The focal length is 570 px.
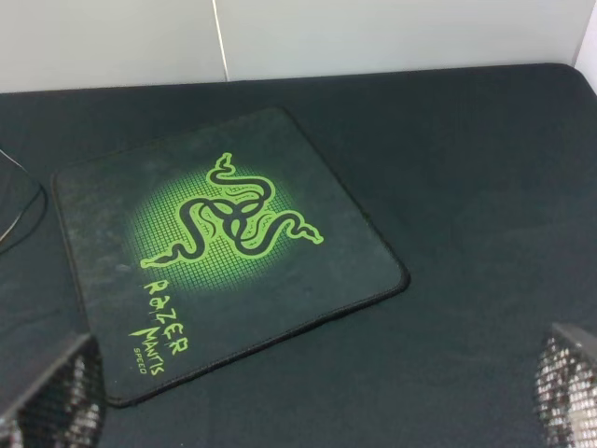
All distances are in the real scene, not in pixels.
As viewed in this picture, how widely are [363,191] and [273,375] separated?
0.197 meters

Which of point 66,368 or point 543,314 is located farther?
point 543,314

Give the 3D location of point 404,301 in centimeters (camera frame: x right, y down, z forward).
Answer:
(8.0, 5.9, 43.8)

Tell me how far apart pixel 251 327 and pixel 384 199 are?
0.174 metres

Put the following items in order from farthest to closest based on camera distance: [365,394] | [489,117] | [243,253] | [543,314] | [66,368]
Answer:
1. [489,117]
2. [243,253]
3. [543,314]
4. [365,394]
5. [66,368]

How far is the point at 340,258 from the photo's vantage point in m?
0.466

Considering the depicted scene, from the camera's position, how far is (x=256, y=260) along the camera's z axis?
0.469 meters

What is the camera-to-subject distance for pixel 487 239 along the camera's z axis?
47.6cm

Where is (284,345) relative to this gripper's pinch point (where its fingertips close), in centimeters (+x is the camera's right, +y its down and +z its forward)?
(-1.4, 5.8, 29.8)

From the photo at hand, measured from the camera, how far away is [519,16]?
61.1 cm

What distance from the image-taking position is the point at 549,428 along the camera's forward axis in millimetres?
125

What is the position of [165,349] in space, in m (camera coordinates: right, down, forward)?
(-0.099, 0.091, 0.419)

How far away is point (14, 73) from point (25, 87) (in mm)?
19

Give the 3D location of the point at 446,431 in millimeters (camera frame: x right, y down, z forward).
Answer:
(95, 133, 371)

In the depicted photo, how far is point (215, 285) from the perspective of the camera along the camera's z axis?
0.455 meters

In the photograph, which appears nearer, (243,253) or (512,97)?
(243,253)

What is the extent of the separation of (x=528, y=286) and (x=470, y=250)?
5.2 cm

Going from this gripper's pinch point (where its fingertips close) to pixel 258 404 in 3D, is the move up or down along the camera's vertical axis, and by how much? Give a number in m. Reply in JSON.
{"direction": "down", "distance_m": 0.092}

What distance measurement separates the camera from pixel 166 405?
392mm

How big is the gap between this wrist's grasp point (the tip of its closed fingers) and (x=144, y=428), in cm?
30.2

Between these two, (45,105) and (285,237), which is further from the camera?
(45,105)

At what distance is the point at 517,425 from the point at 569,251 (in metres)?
0.162

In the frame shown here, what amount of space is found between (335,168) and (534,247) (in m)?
0.190

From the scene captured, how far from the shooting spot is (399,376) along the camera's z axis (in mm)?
398

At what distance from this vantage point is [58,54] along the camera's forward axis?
624 millimetres

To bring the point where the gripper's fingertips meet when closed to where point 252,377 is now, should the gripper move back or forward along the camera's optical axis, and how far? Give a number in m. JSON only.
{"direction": "forward", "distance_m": 0.283}

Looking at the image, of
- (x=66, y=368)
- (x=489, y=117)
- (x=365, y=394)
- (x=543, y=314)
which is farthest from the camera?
(x=489, y=117)
